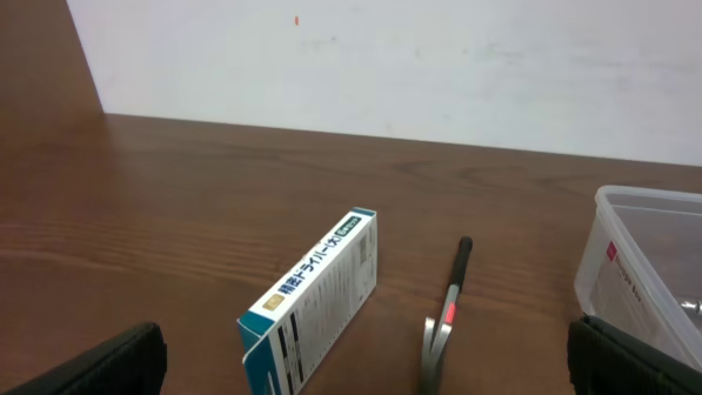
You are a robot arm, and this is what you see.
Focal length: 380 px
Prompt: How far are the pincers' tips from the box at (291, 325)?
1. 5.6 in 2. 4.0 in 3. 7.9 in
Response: 1. 5.6 in

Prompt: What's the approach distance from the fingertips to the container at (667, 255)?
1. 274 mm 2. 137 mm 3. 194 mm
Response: 3. 194 mm

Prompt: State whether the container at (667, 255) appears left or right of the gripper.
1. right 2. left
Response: 1. right

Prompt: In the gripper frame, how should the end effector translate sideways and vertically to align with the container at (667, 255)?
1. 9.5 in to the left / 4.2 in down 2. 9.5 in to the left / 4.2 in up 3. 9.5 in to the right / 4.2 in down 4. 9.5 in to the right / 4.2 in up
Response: 3. 9.5 in to the right / 4.2 in down

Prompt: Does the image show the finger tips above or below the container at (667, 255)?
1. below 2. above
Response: 1. below

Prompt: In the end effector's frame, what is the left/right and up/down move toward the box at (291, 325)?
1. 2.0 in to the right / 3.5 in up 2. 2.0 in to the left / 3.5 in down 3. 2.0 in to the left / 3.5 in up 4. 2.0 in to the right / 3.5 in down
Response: 2. 2.0 in to the left / 3.5 in down

